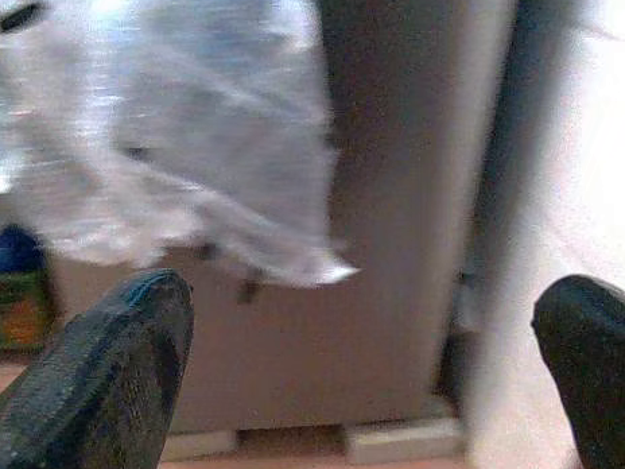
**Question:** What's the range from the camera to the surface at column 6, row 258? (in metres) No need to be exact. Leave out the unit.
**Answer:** 1.00

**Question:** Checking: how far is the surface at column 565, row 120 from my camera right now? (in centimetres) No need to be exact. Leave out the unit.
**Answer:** 67

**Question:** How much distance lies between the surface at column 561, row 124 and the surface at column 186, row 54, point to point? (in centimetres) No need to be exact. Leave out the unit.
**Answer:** 45

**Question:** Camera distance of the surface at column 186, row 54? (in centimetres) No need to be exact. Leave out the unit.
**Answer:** 55

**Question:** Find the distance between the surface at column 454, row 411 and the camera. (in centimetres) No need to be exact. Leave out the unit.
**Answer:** 99

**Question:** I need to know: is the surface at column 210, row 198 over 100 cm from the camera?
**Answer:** no

